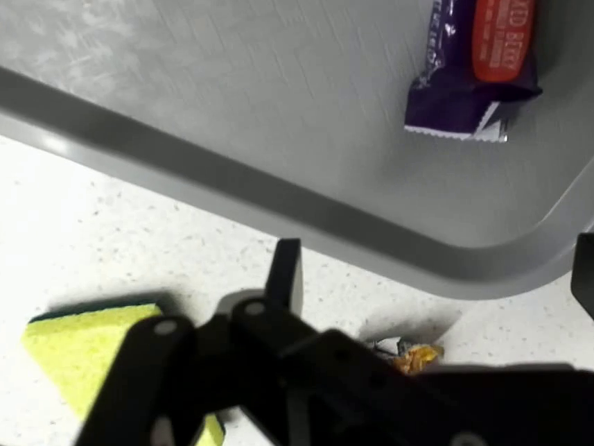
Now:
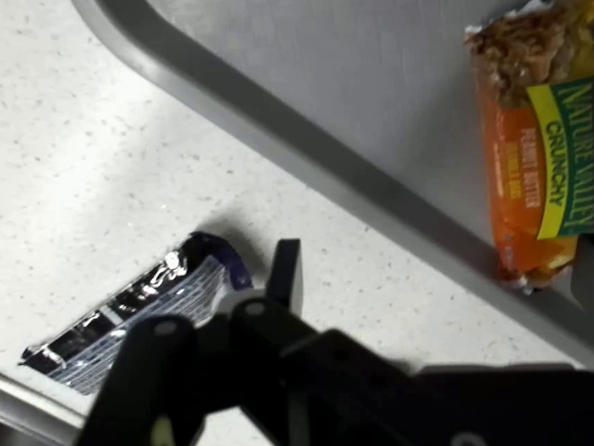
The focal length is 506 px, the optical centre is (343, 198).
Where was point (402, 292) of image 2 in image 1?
[122, 211]
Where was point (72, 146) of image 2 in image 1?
out of view
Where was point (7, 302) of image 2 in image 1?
out of view
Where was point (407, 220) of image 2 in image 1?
[53, 122]
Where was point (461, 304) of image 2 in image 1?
[190, 212]
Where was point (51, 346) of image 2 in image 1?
out of view
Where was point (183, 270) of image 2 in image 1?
out of view
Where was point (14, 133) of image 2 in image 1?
out of view
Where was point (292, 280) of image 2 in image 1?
on the gripper
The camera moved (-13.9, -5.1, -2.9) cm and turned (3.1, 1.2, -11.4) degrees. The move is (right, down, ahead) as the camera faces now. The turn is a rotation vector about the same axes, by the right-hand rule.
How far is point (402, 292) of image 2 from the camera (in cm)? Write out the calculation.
Match in image 1: (122, 211)
Lens distortion: small
Without the rotation = (122, 211) rotated by (-3.1, -1.2, 11.4) degrees = (108, 193)
Parallax in x = 108 − 402 = -294 px
Pixels from centre = 108 − 343 = -235 px
Depth = (focal length × move right − pixels from centre × move ahead) ÷ parallax = (506 × (-13.9) − (-235) × (-2.9)) ÷ (-294) = (-7033.4 − 681.5) ÷ (-294) = -7714.9 ÷ (-294) = 26.2 cm
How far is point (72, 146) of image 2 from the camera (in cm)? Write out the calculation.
Match in image 1: out of view, so can't triangulate
Estimated depth ≈ 24.0 cm
